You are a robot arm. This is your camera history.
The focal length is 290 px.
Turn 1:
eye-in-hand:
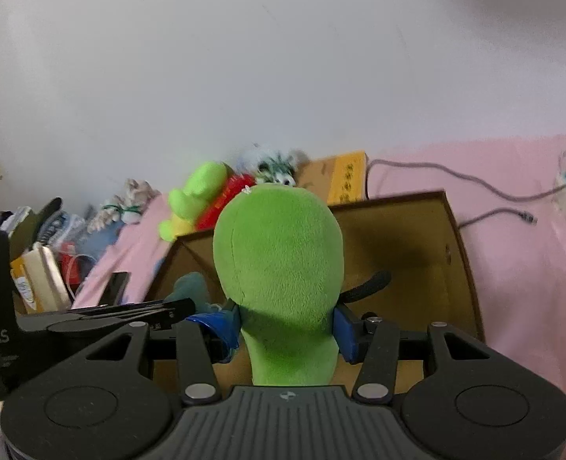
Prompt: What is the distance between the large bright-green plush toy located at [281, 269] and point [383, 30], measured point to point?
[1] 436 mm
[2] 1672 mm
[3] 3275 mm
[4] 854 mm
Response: [1] 436 mm

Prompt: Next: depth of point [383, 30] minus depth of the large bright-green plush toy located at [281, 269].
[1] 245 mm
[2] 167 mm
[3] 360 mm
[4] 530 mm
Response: [1] 245 mm

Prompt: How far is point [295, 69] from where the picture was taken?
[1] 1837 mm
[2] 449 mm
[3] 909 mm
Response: [2] 449 mm

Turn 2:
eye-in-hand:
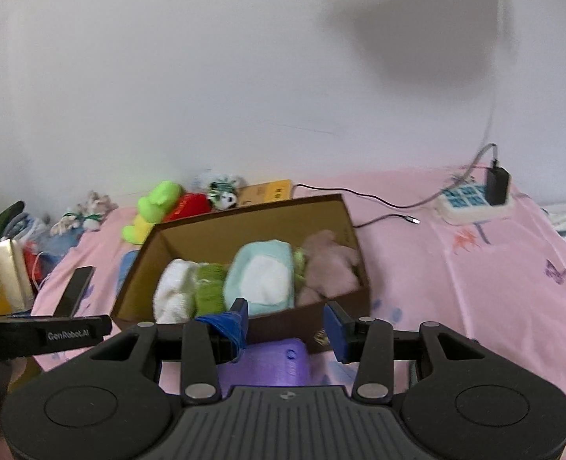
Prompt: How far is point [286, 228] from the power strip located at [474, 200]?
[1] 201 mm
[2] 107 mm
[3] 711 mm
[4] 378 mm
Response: [4] 378 mm

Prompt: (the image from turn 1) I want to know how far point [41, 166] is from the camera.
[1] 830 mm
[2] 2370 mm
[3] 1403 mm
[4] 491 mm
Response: [1] 830 mm

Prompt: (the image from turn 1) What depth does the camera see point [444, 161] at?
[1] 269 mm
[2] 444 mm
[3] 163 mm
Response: [2] 444 mm

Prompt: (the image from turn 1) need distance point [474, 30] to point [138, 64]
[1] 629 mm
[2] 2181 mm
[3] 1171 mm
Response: [1] 629 mm

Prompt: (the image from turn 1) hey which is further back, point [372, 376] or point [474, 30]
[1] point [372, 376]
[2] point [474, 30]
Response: [2] point [474, 30]

